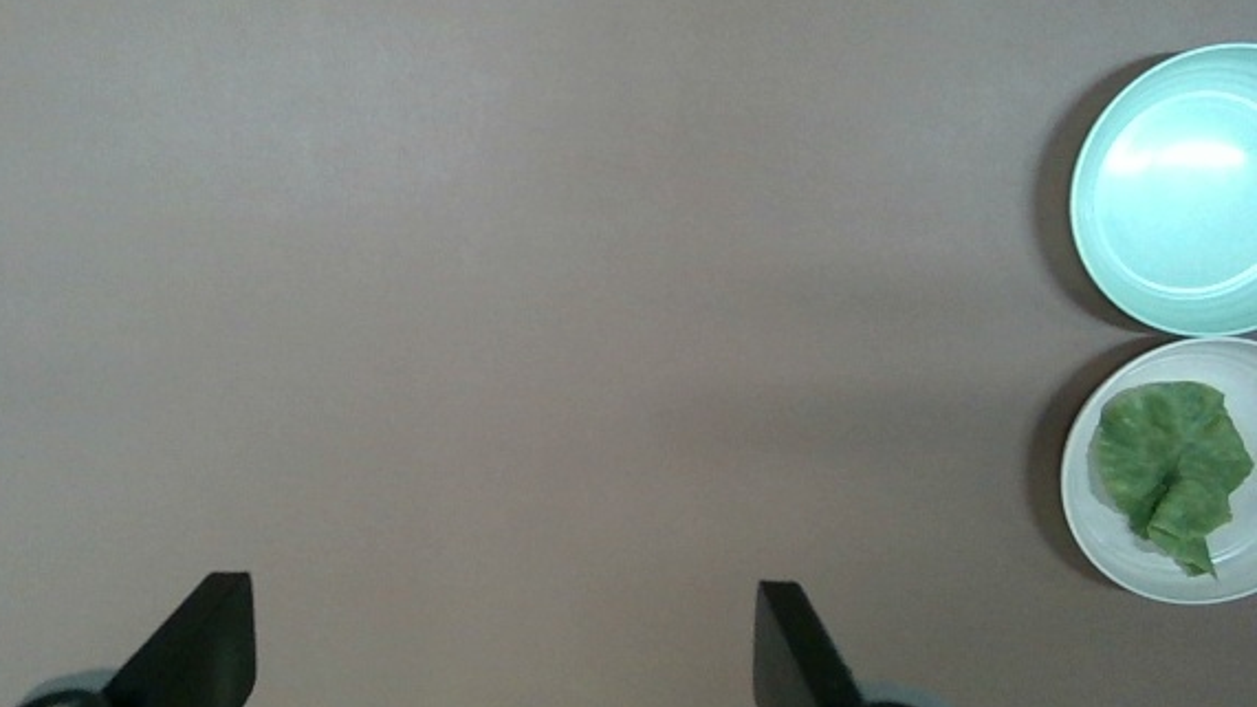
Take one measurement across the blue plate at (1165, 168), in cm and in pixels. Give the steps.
Real span ≈ 18.2 cm
Edges: (1163, 62), (1163, 329)
Span in pixels = 329 - 62 = 267 px
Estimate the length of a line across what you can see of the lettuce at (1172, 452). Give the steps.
Real span ≈ 11.6 cm
Edges: (1142, 536), (1197, 385)
Span in pixels = √((1197 - 1142)² + (536 - 385)²) = 161 px
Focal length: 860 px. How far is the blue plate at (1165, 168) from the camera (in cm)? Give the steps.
Depth = focal length × real span / span in pixels = 860 × 18.2 / 267 = 58.6 cm
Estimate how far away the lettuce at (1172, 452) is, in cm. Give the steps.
Depth = focal length × real span / span in pixels = 860 × 11.6 / 161 = 62.0 cm
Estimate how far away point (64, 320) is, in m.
0.650
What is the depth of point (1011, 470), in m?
0.631
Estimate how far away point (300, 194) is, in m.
0.628
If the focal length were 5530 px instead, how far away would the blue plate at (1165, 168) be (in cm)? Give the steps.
Depth = focal length × real span / span in pixels = 5530 × 18.2 / 267 = 377.0 cm
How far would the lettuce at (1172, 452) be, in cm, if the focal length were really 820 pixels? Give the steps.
Depth = focal length × real span / span in pixels = 820 × 11.6 / 161 = 59.1 cm
